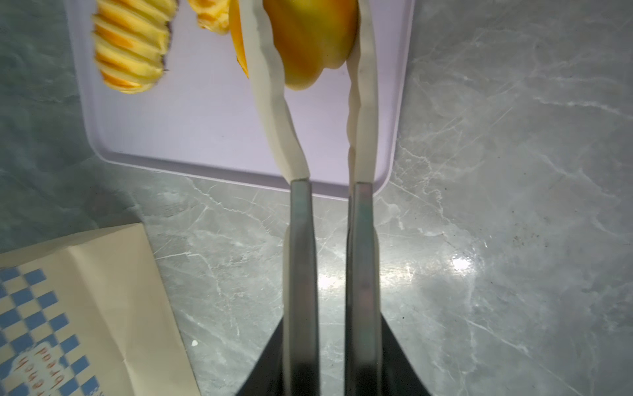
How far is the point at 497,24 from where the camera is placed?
0.170m

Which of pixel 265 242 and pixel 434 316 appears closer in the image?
pixel 434 316

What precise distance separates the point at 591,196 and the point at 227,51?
13.61 inches

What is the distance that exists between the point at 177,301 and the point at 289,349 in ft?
1.160

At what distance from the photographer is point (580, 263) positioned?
187 millimetres

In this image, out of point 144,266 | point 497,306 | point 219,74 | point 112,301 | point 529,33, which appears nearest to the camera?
point 529,33

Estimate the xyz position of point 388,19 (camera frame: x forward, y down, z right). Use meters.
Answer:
(0.186, -0.134, 0.048)

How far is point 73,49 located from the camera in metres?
0.281

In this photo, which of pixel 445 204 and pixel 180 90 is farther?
pixel 180 90

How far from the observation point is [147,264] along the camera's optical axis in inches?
12.08

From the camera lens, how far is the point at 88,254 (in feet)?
0.820

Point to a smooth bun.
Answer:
[308,54]

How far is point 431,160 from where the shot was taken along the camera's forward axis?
200 mm

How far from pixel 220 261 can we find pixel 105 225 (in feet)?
0.664

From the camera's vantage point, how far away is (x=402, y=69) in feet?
0.624

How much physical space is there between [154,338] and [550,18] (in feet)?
1.702

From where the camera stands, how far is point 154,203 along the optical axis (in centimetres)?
29.8

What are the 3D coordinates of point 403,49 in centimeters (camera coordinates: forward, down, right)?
(18.8, -11.2, 6.0)
